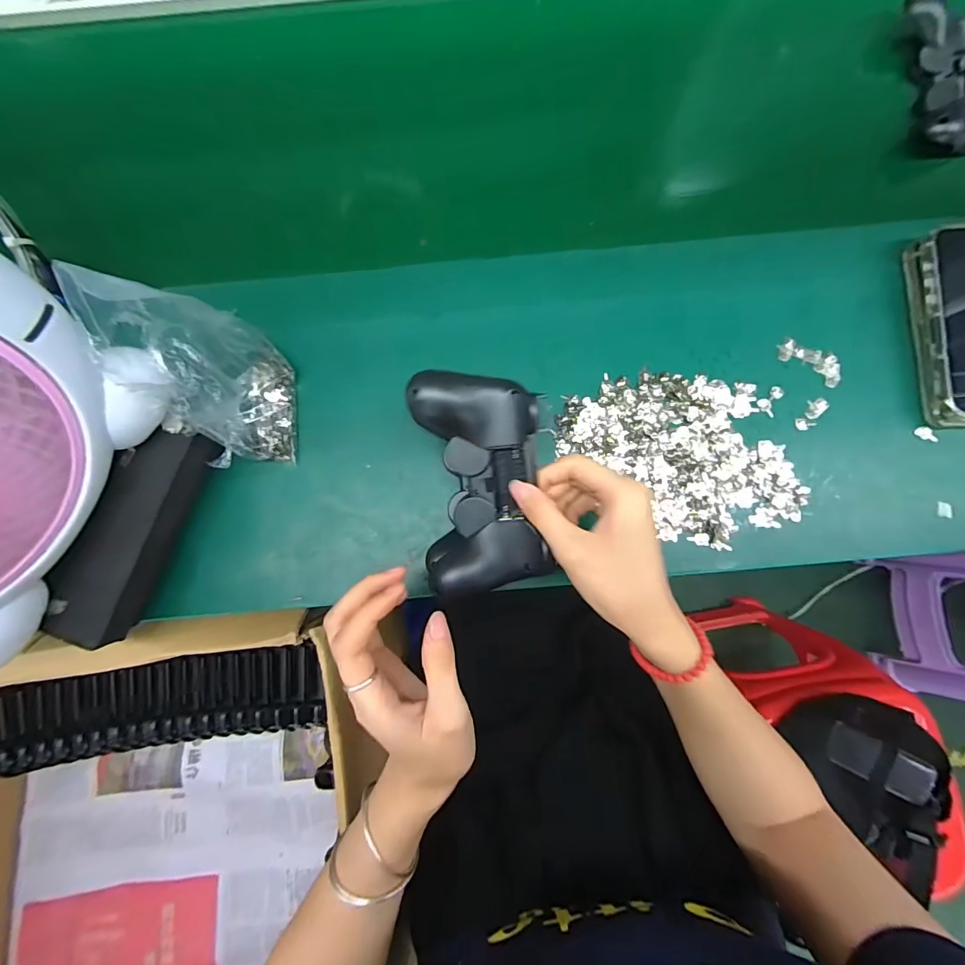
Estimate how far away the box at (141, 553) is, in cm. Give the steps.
Endpoints: (175, 434), (71, 644)
Real size: about 17.9 cm
Size in the image = sqrt((175 - 71)^2 + (644 - 434)^2) = 234 px
Focal length: about 460 px
Depth = focal length * real size / size in the image = 460 * 17.9 / 234 = 35.2 cm
